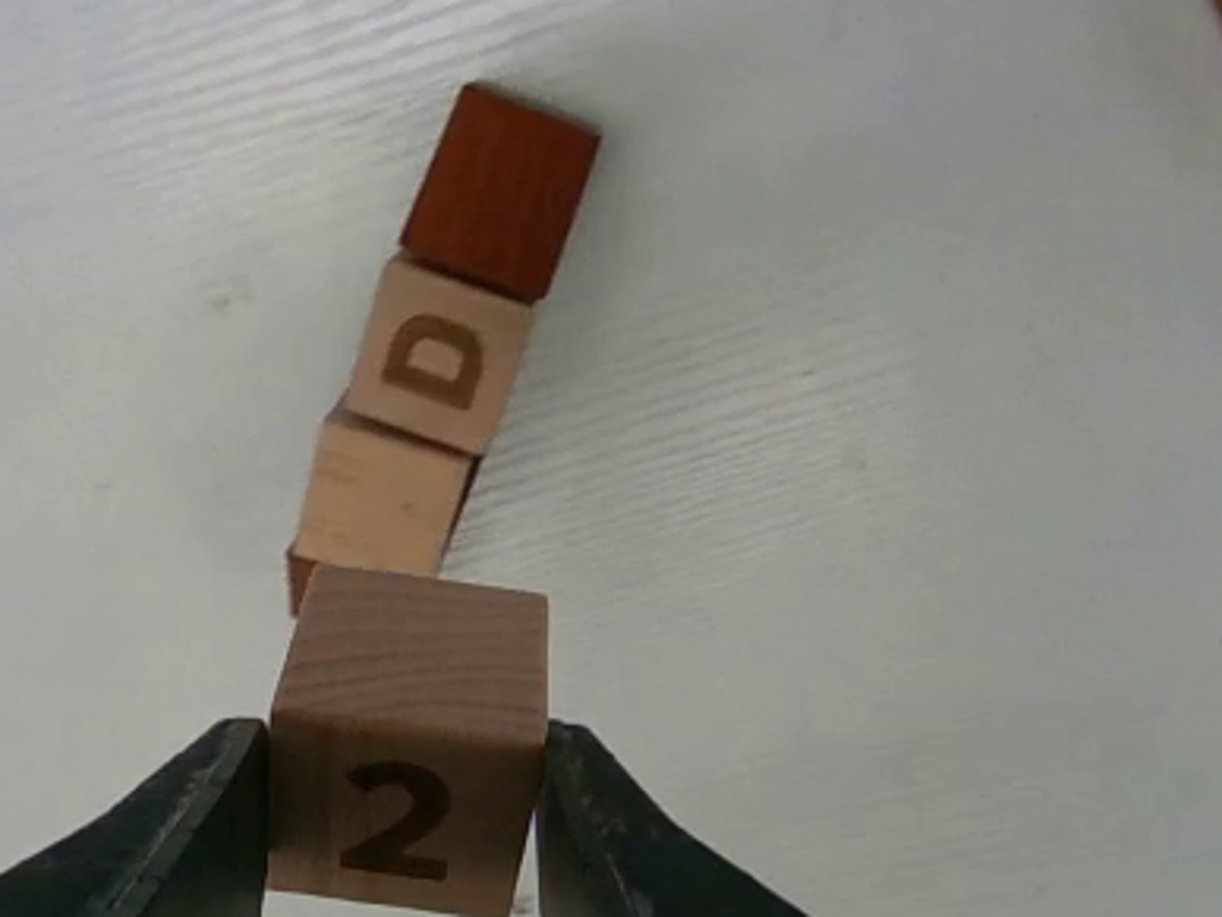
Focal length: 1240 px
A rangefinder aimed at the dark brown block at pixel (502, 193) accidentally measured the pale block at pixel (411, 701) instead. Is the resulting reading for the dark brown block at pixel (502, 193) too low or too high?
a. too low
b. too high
a.

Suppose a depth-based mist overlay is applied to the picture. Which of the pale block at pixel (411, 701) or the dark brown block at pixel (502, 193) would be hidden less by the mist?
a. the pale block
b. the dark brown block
a.

